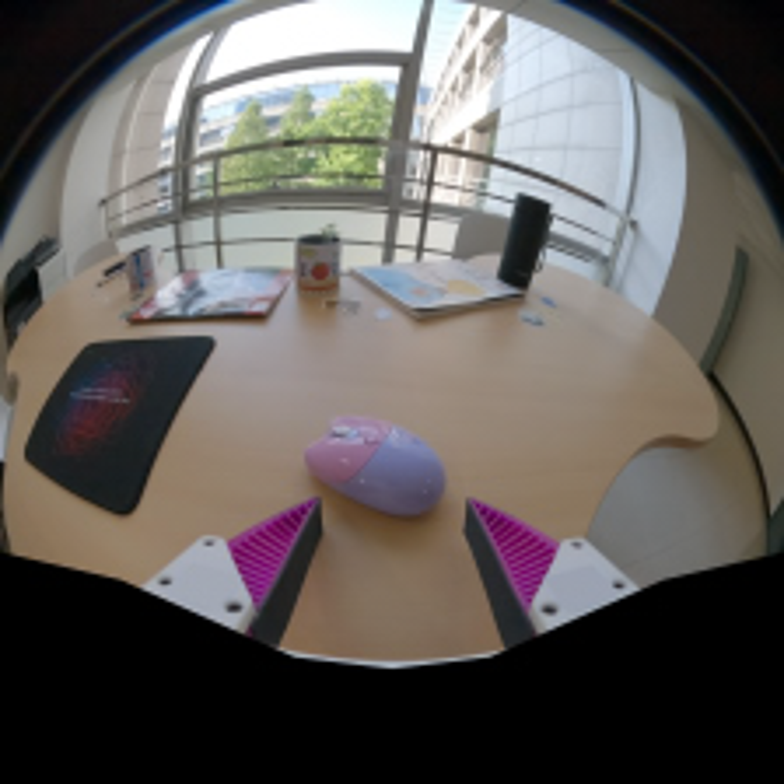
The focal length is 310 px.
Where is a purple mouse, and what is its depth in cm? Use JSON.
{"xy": [376, 463], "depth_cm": 19.5}
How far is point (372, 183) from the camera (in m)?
1.476
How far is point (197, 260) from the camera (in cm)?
170.5
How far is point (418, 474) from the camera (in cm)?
19.4
